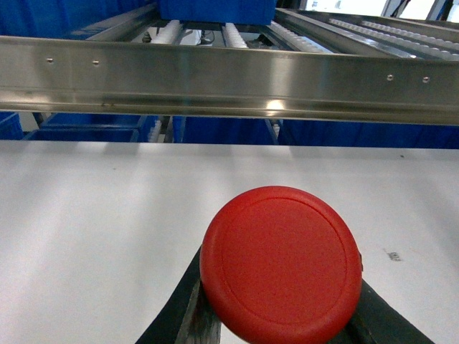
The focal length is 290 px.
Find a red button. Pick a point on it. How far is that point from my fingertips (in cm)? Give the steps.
Where the fingertips would meet: pixel (260, 244), depth ≈ 10.0 cm
Red button: pixel (281, 266), depth ≈ 6.5 cm
Forward = object depth - fingertip depth = 6.5 - 10.0 = -3.5 cm
Right of the fingertips ≈ 0.2 cm
Down from the fingertips ≈ -0.3 cm
Distance = √(forward² + right² + down²) = √((-3.5)² + 0.2² + (-0.3)²) = 3.5 cm
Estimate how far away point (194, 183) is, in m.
0.439
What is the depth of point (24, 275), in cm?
32.0
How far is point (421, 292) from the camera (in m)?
0.341
